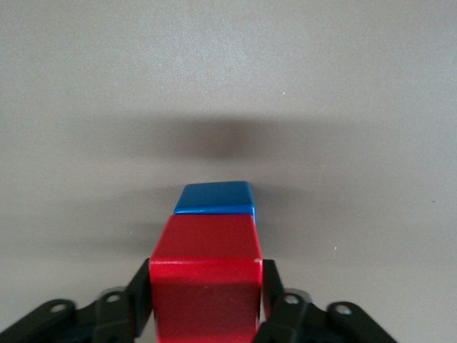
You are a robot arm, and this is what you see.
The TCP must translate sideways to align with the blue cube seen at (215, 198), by one millimetre to the right.
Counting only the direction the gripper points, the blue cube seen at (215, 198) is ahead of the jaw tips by twenty-five millimetres.
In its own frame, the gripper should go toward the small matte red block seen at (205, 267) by one millimetre to the left and twenty-two millimetres up.
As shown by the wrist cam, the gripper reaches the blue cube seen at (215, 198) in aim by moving up.
